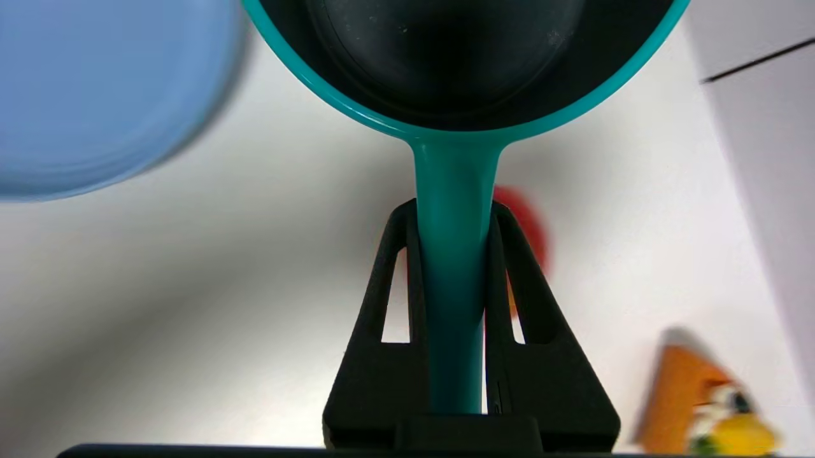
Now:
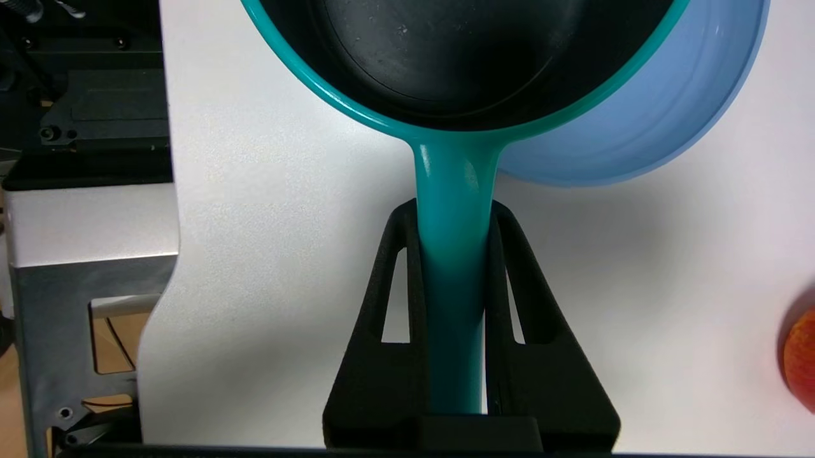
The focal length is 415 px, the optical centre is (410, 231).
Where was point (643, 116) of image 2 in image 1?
[201, 90]
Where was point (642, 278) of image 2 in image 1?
[269, 235]
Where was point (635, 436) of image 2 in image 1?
[315, 377]
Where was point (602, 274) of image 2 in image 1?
[226, 245]
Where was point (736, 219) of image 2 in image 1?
[349, 153]
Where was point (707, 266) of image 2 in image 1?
[333, 204]
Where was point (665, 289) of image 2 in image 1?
[297, 238]
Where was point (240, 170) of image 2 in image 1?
out of view
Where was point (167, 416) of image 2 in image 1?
out of view
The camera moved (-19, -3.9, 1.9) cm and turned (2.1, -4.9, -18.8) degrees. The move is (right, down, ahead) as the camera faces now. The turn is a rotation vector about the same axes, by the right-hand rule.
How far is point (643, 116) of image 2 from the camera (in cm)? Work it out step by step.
Match in image 1: (201, 90)
Lens distortion: small
Without the rotation = (201, 90) rotated by (-2.1, 4.9, 18.8) degrees = (296, 60)
Shift in x = 296 - 643 = -347 px
Pixels from centre = 296 - 410 = -114 px
Depth = (focal length * move right - pixels from centre * move ahead) / shift = (415 * (-19) - (-114) * 1.9) / (-347) = (-7885 - (-216.6)) / (-347) = -7668.4 / (-347) = 22.1 cm
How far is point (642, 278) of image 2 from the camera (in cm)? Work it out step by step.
Match in image 1: (269, 235)
Lens distortion: small
Without the rotation = (269, 235) rotated by (-2.1, 4.9, 18.8) degrees = (311, 211)
Shift in x = 311 - 642 = -331 px
Pixels from centre = 311 - 410 = -99 px
Depth = (focal length * move right - pixels from centre * move ahead) / shift = (415 * (-19) - (-99) * 1.9) / (-331) = (-7885 - (-188.1)) / (-331) = -7696.9 / (-331) = 23.3 cm
